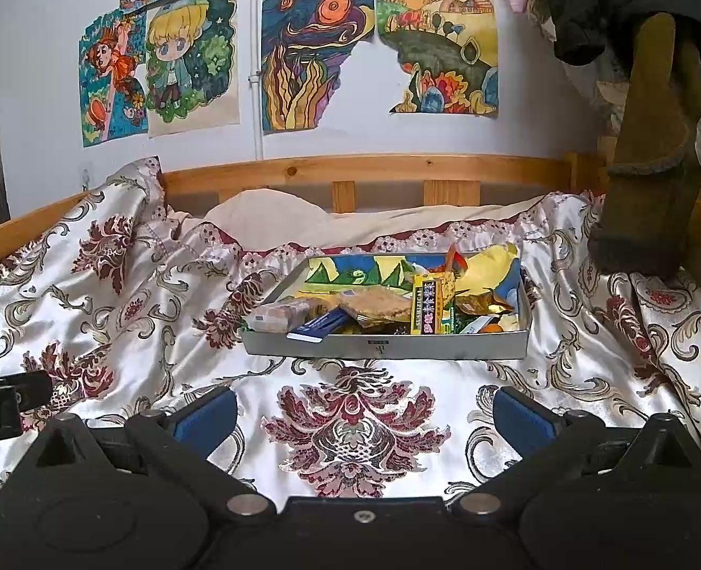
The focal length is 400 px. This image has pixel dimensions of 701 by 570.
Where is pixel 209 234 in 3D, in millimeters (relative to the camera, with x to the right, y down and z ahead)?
(-269, -97, 723)

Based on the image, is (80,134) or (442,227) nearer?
(442,227)

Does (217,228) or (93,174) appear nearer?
(217,228)

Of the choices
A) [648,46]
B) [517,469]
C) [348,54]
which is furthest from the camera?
[348,54]

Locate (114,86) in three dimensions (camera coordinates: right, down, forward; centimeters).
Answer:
(-63.2, -53.1, 82.2)

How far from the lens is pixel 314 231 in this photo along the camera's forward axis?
2.519ft

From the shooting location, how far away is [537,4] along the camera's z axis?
1.701 ft

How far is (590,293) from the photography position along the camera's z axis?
452 millimetres

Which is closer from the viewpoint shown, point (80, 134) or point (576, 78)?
point (576, 78)

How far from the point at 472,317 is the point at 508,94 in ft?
1.896

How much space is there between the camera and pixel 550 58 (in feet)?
2.288

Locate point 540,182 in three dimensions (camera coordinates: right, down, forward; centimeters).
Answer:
(40.2, -22.0, 75.5)

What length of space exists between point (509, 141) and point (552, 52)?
246 mm

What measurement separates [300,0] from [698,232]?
0.882 metres

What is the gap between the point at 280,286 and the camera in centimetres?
61.5

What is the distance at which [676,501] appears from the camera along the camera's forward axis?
0.041m

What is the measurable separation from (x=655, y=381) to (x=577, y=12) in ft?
1.506

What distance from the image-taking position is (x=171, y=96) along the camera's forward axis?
32.51 inches

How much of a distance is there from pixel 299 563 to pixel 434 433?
1.058ft

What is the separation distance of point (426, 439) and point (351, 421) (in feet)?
0.244

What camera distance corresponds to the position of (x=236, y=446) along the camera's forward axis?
338 mm

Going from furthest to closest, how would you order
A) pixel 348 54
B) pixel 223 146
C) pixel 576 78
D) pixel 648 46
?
pixel 223 146 > pixel 348 54 > pixel 576 78 > pixel 648 46

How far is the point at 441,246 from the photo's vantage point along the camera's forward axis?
67.1cm
